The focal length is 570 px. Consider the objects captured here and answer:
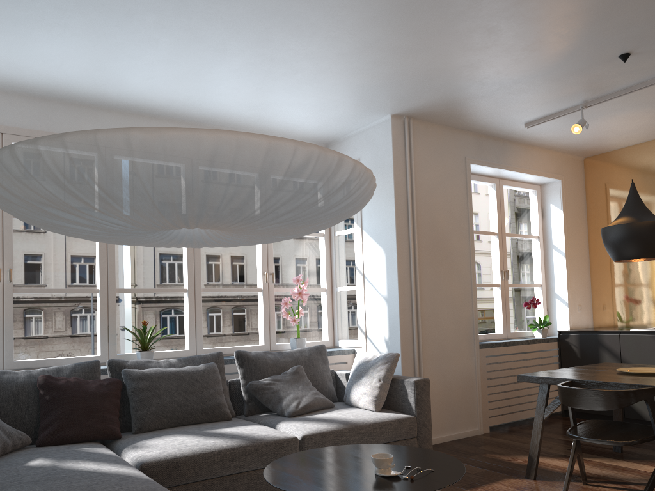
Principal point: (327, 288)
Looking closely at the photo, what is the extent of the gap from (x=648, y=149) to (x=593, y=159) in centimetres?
59

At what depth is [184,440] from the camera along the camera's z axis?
3243 mm

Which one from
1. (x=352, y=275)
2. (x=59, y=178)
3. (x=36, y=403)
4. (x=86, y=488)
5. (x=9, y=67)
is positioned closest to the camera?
(x=59, y=178)

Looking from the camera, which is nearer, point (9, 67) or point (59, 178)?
point (59, 178)

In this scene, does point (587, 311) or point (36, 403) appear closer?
point (36, 403)

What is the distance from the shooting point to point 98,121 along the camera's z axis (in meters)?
4.32

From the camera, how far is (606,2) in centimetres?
311

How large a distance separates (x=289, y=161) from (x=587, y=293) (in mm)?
5462

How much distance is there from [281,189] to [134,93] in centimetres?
289

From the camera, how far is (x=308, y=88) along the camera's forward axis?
163 inches

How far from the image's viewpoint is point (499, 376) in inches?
209

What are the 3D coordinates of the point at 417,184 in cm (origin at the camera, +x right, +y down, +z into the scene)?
(77, -89, 487)

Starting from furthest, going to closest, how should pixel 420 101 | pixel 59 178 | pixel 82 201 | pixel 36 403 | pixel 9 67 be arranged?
pixel 420 101 → pixel 9 67 → pixel 36 403 → pixel 82 201 → pixel 59 178

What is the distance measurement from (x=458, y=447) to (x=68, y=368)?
303cm

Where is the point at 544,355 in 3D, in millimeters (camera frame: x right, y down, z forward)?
(2197, 686, 5723)

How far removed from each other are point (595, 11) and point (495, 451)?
314 cm

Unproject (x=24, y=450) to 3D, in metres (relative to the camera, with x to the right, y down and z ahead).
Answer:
(-1.66, 0.89, 3.09)

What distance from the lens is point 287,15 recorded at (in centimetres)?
313

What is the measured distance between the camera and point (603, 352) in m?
5.44

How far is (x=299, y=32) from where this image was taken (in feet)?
10.9

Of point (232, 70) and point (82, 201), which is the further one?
point (232, 70)

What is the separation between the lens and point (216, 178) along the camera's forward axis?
1.65 meters

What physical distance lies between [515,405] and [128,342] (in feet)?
80.7
